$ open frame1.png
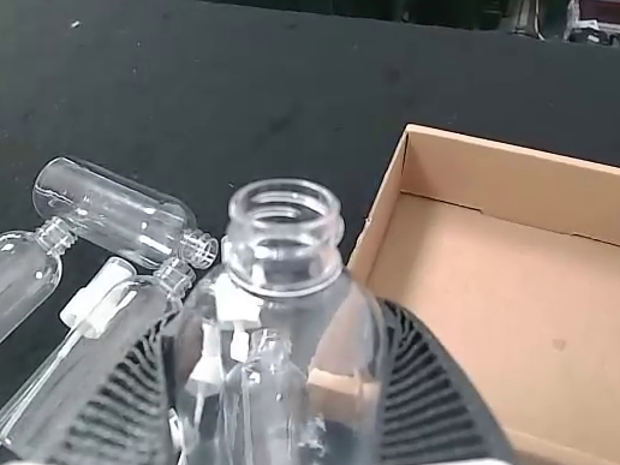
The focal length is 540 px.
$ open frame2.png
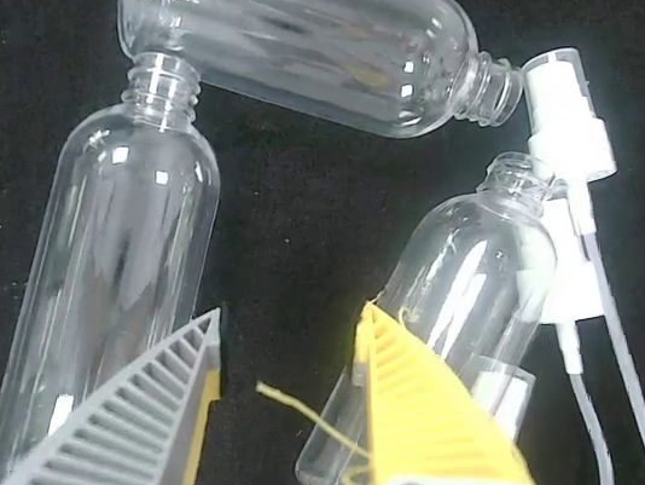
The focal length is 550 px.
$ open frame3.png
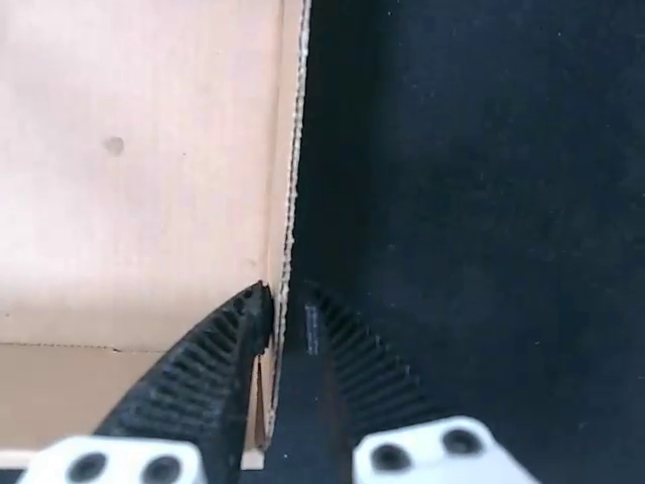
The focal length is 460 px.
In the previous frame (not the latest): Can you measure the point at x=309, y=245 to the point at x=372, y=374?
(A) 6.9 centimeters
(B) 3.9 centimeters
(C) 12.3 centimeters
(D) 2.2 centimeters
A
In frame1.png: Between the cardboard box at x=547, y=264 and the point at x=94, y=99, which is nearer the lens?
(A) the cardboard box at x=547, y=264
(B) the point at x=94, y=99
A
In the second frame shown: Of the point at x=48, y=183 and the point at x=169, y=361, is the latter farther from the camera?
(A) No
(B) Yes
A
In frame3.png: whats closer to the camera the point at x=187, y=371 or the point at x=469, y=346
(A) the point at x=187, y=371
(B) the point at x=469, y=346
A
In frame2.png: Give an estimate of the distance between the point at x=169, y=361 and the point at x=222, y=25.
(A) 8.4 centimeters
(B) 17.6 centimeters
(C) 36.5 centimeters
A
